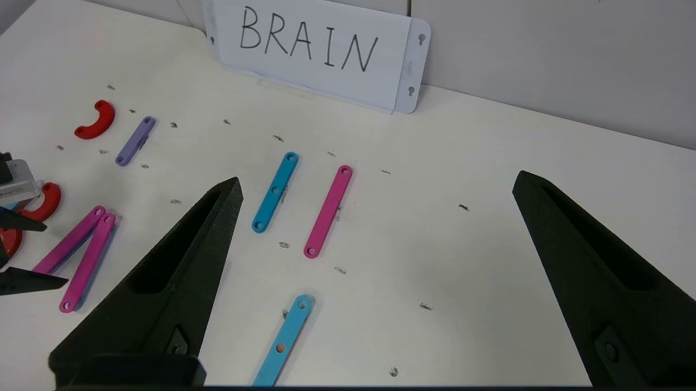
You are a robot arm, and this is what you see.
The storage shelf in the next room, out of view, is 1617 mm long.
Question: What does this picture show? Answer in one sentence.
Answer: A robot gripper is held over a white table scattered with colourful bars and red curved pieces, with a sign reading BRAIN at the back.

Question: Estimate the distance between the camera and the surface at (572, 154). Answer in mm. No need to be exact.
Answer: 438

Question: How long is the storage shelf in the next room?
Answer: 1617 mm

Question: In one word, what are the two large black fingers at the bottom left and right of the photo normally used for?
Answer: Gripping

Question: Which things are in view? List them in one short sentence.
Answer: There are blue, pink and purple bars, red curved pieces, a white sign with handwriting, and black gripper fingers on a white table.

